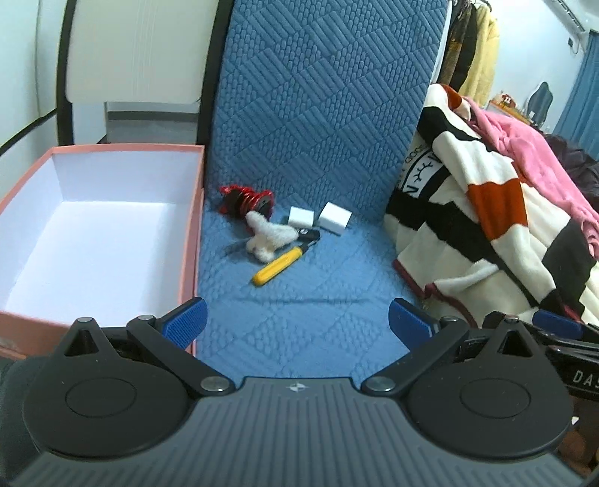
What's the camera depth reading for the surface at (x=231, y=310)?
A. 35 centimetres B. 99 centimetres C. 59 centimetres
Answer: A
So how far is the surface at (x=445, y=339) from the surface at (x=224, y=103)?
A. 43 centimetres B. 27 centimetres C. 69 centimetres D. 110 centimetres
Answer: A
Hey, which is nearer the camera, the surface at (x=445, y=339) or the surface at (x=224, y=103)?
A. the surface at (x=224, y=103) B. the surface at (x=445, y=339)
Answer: B
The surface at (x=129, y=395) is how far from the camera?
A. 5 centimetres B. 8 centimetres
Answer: A
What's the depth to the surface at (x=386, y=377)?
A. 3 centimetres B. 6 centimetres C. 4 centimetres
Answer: B
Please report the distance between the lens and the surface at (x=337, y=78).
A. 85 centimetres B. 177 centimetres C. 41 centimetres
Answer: C
